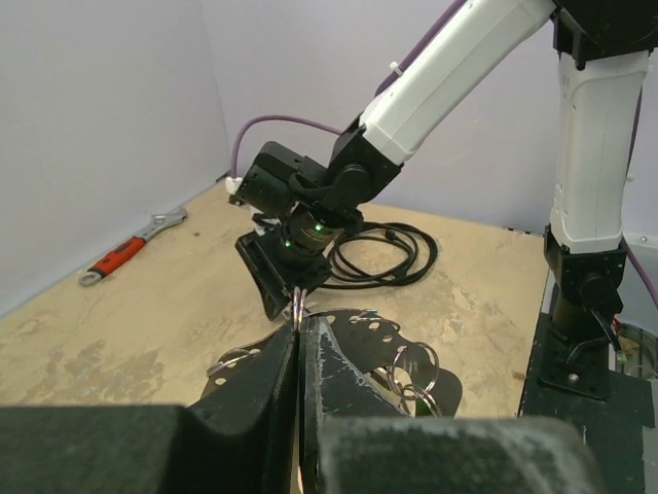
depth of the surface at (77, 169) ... 75.1 cm
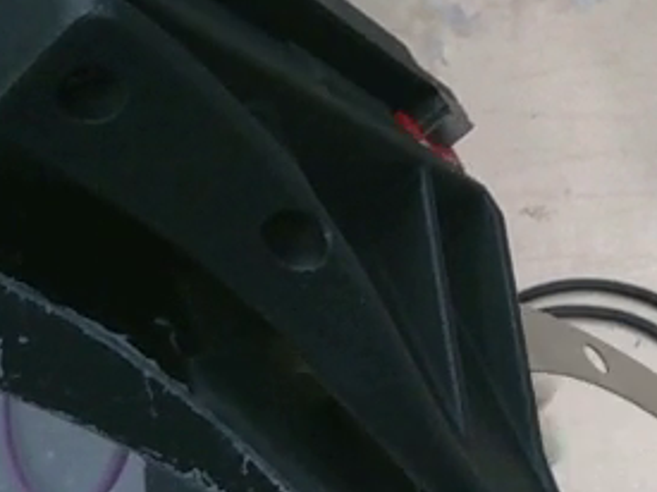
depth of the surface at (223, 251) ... 14.1 cm
